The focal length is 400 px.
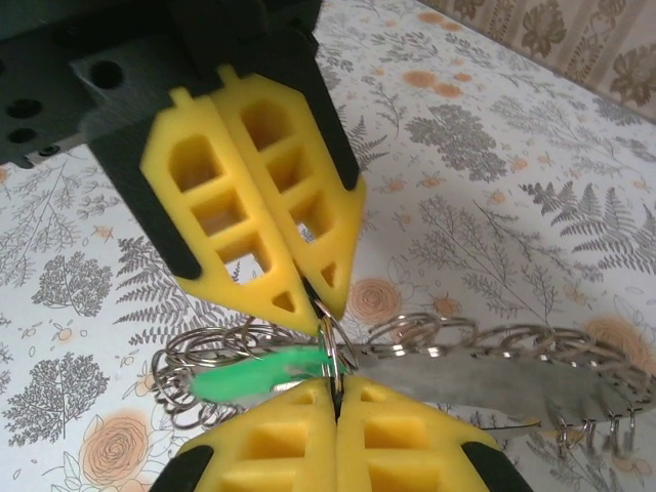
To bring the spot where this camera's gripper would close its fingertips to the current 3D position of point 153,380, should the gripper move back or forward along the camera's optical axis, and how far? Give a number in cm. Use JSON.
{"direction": "forward", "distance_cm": 17.4}

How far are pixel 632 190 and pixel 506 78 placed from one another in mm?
212

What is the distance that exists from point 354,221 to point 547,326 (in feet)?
0.818

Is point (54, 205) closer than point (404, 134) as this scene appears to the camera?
Yes

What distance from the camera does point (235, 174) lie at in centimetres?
8.7

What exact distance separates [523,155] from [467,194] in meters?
0.089

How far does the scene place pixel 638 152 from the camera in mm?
411

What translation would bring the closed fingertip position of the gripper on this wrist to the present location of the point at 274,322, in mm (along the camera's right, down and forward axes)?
(-15, -17, 3)

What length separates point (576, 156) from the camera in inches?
16.05

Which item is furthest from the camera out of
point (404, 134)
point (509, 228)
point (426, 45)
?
point (426, 45)

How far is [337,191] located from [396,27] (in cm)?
59.2

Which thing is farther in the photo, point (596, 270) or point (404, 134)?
point (404, 134)

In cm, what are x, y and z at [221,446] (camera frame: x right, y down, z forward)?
(-1.7, 3.2, 6.3)

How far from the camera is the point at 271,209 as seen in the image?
92mm

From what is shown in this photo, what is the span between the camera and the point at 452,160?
405 millimetres

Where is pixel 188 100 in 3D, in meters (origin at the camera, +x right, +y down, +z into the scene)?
(-0.029, -0.029, 0.081)

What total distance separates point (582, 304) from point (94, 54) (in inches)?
13.26

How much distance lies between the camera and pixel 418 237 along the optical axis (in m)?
0.343

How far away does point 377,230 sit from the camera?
0.349m

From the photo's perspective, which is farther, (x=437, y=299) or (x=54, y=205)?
(x=54, y=205)

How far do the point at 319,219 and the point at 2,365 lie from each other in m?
0.297

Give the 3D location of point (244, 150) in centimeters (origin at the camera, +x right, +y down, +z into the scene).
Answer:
(-1.9, -2.1, 8.7)

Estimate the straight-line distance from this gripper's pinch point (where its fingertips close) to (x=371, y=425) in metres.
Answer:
0.024

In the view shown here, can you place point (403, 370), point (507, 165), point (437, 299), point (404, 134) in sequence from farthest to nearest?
point (404, 134), point (507, 165), point (437, 299), point (403, 370)

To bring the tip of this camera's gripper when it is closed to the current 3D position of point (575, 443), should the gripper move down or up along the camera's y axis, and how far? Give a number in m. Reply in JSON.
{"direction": "down", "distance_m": 0.085}

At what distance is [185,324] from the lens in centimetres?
29.4

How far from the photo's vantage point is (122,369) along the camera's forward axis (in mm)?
274
